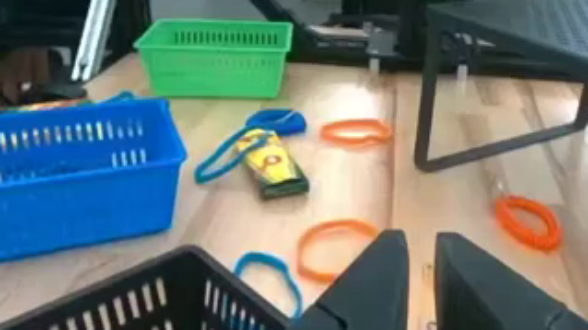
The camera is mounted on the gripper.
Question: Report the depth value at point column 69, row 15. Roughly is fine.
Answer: 85 centimeters, roughly.

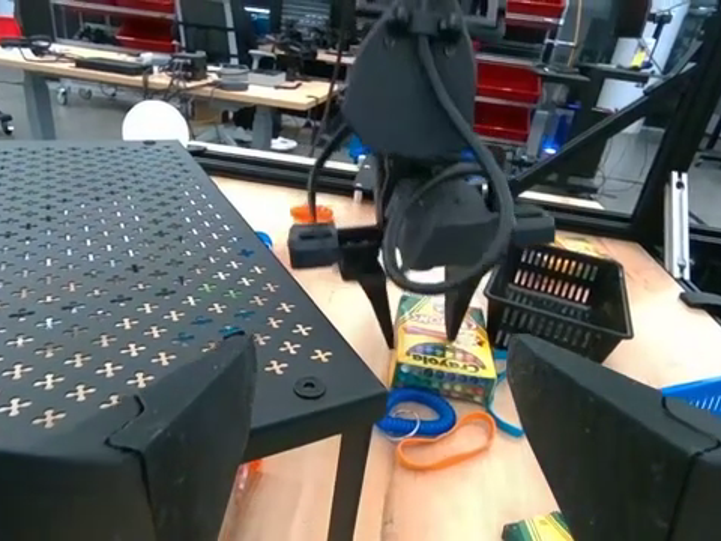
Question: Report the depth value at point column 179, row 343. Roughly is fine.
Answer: 16 centimeters, roughly.

